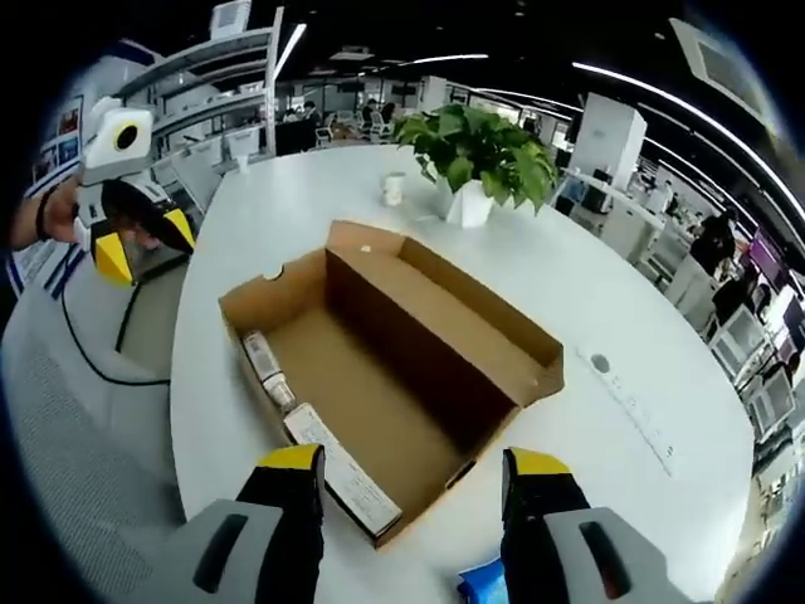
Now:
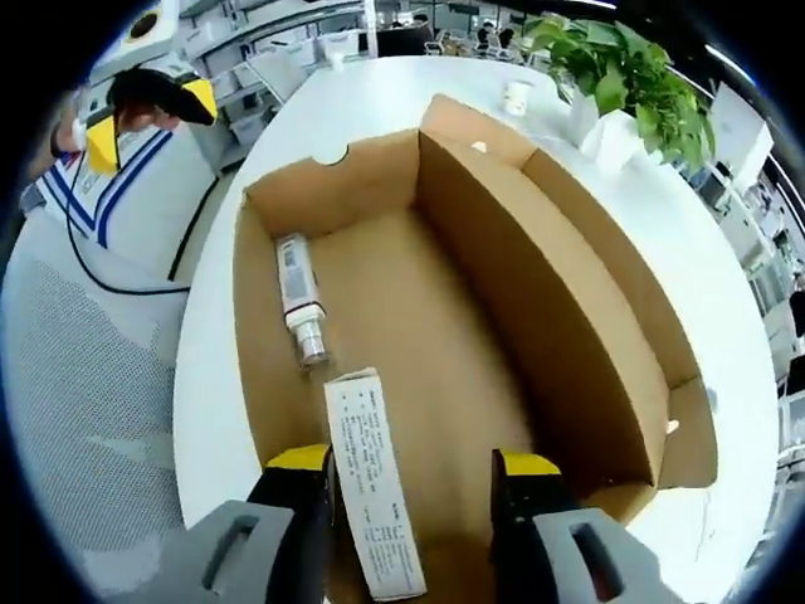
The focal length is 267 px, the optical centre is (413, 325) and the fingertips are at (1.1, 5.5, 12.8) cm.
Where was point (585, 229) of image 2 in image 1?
[453, 289]
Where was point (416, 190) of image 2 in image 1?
[329, 288]
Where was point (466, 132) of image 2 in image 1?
[356, 242]
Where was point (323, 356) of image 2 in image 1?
[293, 401]
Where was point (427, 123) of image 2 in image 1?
[329, 242]
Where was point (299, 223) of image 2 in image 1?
[257, 322]
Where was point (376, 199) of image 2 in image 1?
[304, 299]
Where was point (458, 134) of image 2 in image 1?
[351, 244]
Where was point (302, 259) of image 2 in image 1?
[265, 346]
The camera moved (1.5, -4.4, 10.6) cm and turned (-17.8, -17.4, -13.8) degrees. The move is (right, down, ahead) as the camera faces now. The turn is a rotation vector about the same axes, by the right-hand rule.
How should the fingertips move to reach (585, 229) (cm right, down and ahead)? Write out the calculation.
In image 1: (453, 289)
Lens distortion: too large to triangulate
Depth ~ 21.6 cm
Right of the camera ~ 17.4 cm
Down from the camera ~ -9.7 cm
From the fingertips = (right, down, depth) - fingertips = (17.4, -9.7, 21.6) - (1.1, 5.5, 12.8) = (16.3, -15.2, 8.8) cm
Between the fingers? no
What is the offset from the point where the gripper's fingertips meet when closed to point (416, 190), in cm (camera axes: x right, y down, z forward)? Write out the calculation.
In image 1: (329, 288)
Lens distortion: too large to triangulate
Depth ~ 23.3 cm
Right of the camera ~ 0.3 cm
Down from the camera ~ -12.9 cm
From the fingertips = (right, down, depth) - fingertips = (0.3, -12.9, 23.3) - (1.1, 5.5, 12.8) = (-0.8, -18.4, 10.5) cm
Between the fingers? no
